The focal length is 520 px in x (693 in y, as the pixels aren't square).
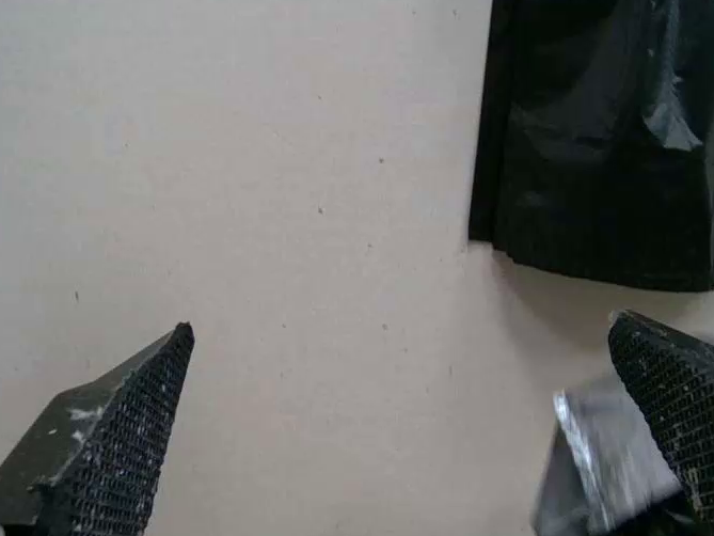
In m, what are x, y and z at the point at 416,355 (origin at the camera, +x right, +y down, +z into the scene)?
(0.068, 0.074, 0.584)

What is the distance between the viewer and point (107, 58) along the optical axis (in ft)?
1.665

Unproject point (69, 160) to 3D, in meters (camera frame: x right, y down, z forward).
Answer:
(-0.287, -0.080, 0.528)

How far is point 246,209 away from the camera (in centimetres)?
54.3

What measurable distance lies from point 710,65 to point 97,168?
22.37 inches

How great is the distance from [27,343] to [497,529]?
56.8 cm

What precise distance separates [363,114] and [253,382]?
251 mm

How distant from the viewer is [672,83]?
1.448 ft

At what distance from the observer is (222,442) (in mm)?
601

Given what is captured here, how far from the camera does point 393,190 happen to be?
541 millimetres

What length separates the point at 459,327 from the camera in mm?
578

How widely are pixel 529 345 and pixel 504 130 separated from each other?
0.605ft

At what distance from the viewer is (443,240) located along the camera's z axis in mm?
554

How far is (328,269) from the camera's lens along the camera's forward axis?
559 millimetres

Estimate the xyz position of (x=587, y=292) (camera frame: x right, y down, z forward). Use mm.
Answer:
(254, 20, 570)

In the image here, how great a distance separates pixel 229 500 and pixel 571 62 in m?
0.510

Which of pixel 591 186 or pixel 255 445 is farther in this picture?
pixel 255 445

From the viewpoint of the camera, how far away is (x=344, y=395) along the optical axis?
59.3cm

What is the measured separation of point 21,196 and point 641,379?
0.587 meters

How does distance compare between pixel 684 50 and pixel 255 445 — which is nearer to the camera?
pixel 684 50
